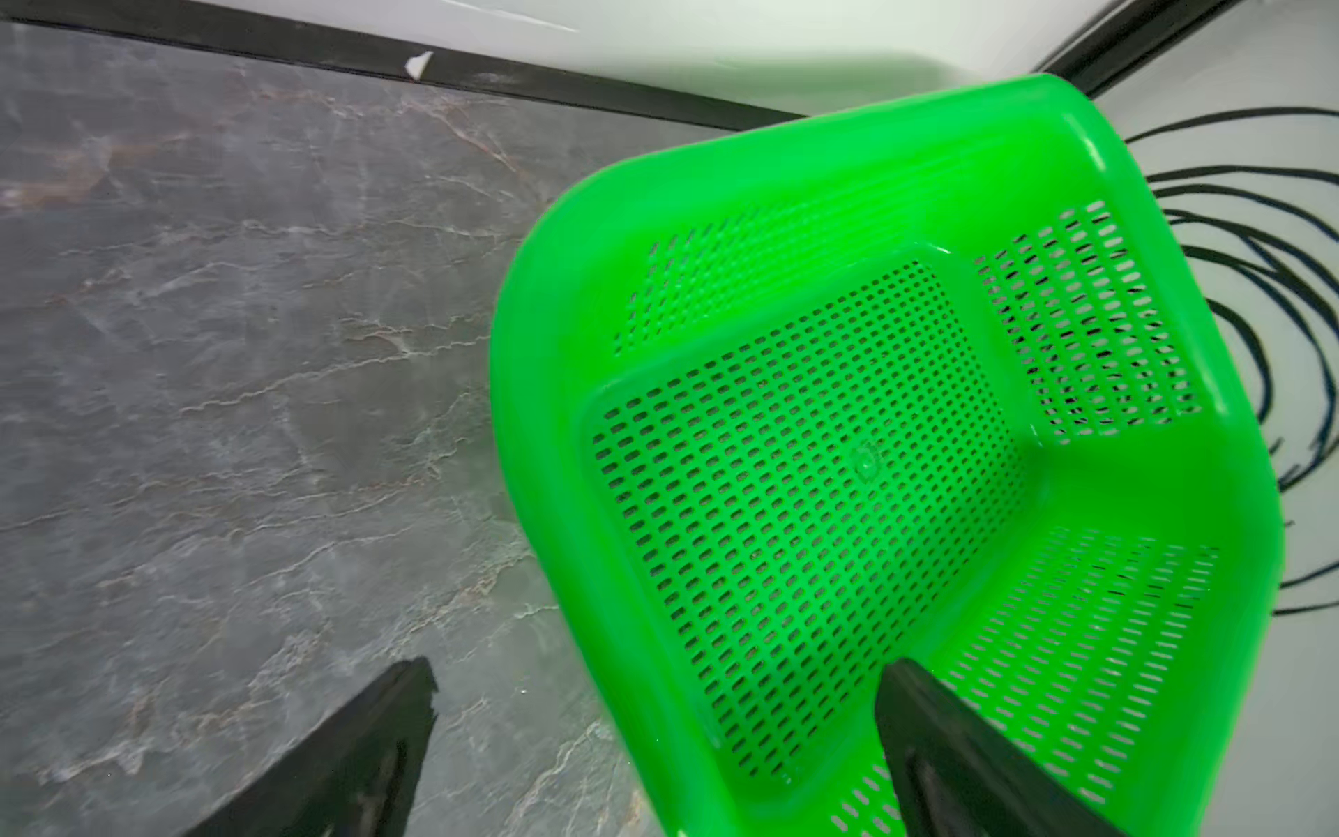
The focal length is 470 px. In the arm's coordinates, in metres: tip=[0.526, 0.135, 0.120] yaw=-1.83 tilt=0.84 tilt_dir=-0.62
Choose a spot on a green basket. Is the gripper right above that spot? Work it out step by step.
Green basket: pixel (876, 423)
Going straight down, the gripper lands at: (629, 667)
Gap right in the picture ≈ 0.173 m
Gap up in the picture ≈ 0.099 m
Picture right, in the arm's axes = (cos(yaw), sin(yaw)) = (cos(-1.83), sin(-1.83)) = (-0.256, -0.967)
Picture up, in the arm's axes = (-sin(yaw), cos(yaw)) = (0.967, -0.256)
Move = gap right × picture right + gap up × picture up = 0.173 × (-0.256, -0.967) + 0.099 × (0.967, -0.256) = (0.051, -0.193) m
Target = tip + move = (0.526, 0.135) + (0.051, -0.193) = (0.577, -0.058) m
Distance to move = √(0.051² + (-0.193)²) = 0.200 m
Lined up (within 0.02 m)? 0.200 ≥ 0.02, so no
